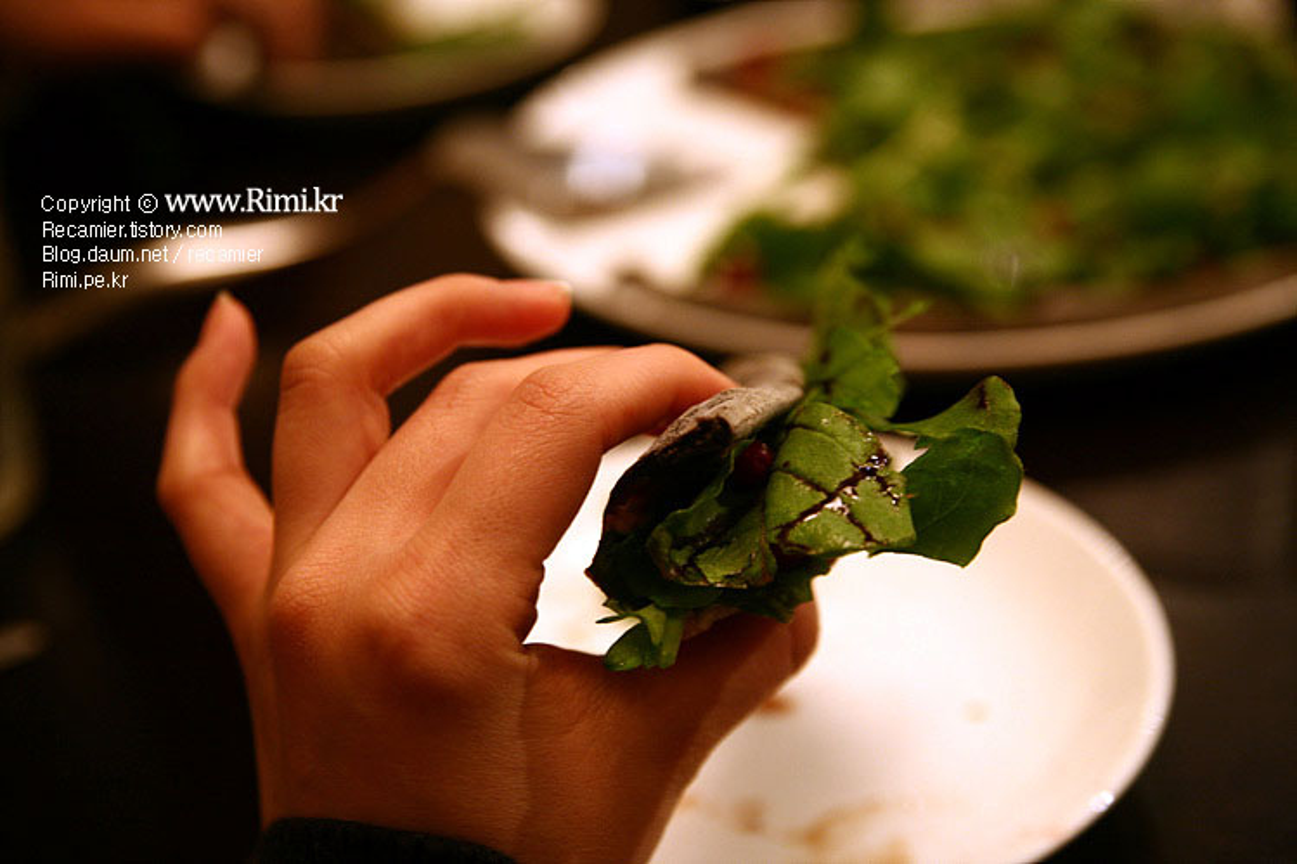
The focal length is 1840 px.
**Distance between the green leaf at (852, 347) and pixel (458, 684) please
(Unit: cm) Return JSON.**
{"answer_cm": 11.5}

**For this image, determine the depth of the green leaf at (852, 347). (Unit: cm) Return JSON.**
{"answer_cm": 40.4}

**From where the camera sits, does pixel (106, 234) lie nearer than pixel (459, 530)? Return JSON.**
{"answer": false}

